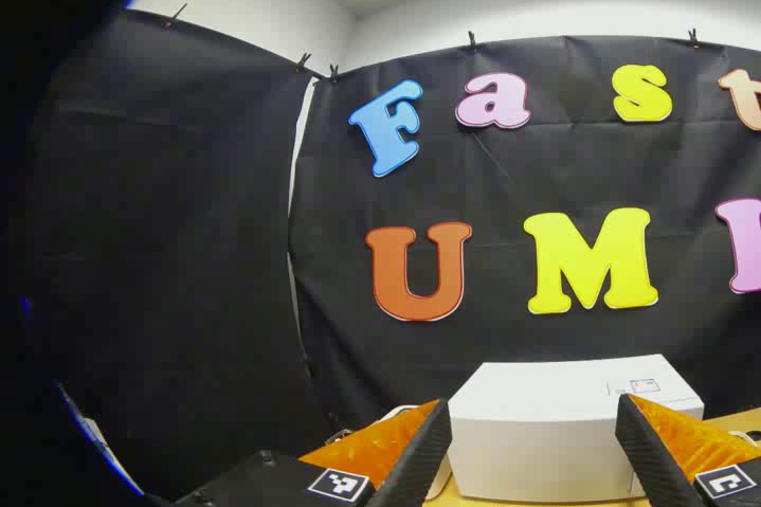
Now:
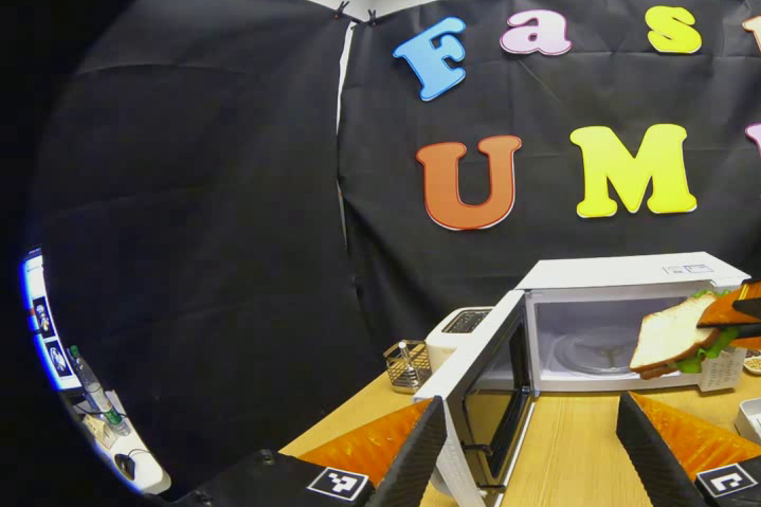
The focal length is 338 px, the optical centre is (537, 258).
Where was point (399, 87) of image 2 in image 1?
[352, 158]
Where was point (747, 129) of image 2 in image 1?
[717, 208]
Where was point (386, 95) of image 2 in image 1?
[340, 167]
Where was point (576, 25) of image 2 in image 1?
[537, 92]
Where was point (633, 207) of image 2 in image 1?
[588, 303]
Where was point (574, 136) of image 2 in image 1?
[527, 223]
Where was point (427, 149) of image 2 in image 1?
[376, 233]
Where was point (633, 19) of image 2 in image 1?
[599, 83]
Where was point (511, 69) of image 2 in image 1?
[465, 144]
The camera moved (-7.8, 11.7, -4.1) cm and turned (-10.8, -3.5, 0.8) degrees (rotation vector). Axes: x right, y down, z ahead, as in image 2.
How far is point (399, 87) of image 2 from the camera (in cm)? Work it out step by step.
In image 1: (352, 158)
Lens distortion: too large to triangulate
Depth by eye ≈ 86.1 cm
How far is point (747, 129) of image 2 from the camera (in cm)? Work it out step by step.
In image 1: (717, 208)
Lens distortion: too large to triangulate
Depth by eye ≈ 79.9 cm
